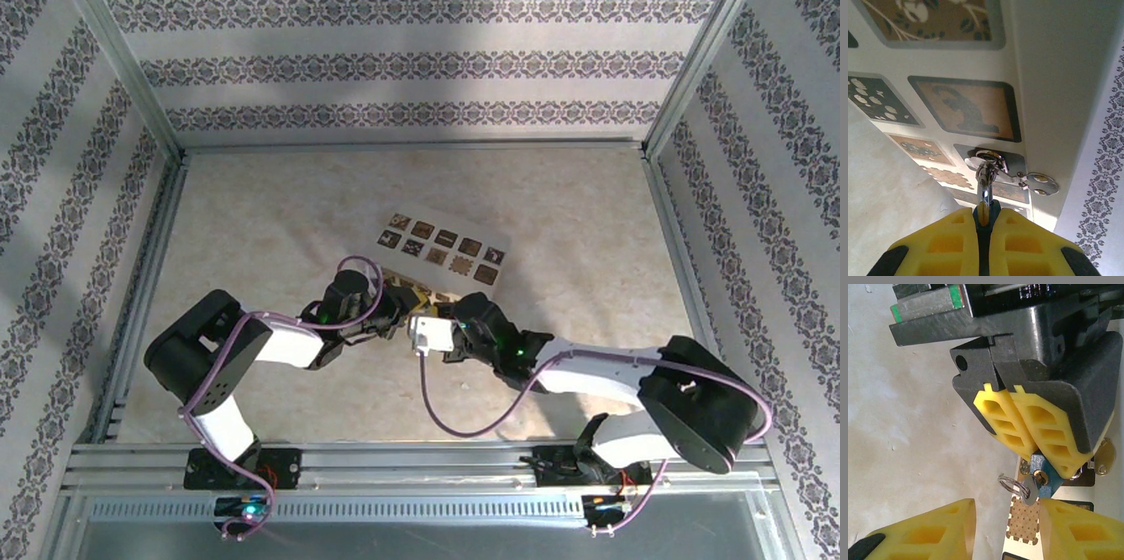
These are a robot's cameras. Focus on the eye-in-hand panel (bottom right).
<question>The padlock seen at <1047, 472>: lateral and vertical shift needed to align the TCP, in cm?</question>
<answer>1.9 cm to the right, 0.3 cm up.</answer>
